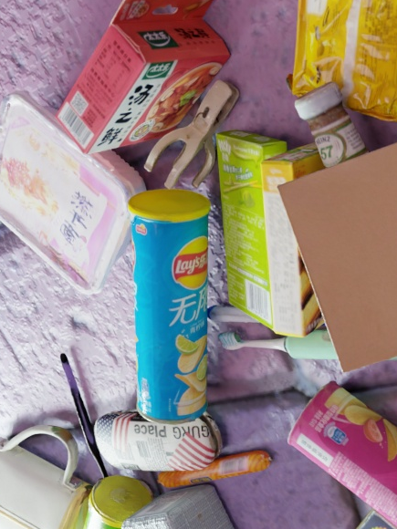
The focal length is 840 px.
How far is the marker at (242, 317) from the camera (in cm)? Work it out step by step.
Opposite edges: (208, 313), (322, 317)
Actual span across the view: about 10.3 cm
Span in the image = sqrt((322 - 208)^2 + (317 - 313)^2) = 114 px
Distance = focal length * actual span / span in the image = 840 * 10.3 / 114 = 75.9 cm
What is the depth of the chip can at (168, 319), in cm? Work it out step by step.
Opposite edges: (168, 189), (168, 422)
Actual span across the view: about 21.4 cm
Span in the image = 422 - 189 = 233 px
Distance = focal length * actual span / span in the image = 840 * 21.4 / 233 = 77.2 cm
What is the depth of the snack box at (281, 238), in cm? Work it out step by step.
Opposite edges: (293, 149), (292, 336)
Actual span across the view: about 14.9 cm
Span in the image = sqrt((293 - 292)^2 + (336 - 149)^2) = 187 px
Distance = focal length * actual span / span in the image = 840 * 14.9 / 187 = 66.9 cm
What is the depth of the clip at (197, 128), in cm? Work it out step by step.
Opposite edges: (230, 82), (147, 171)
Actual span across the view: about 10.6 cm
Span in the image = sqrt((230 - 147)^2 + (171 - 82)^2) = 122 px
Distance = focal length * actual span / span in the image = 840 * 10.6 / 122 = 73.0 cm
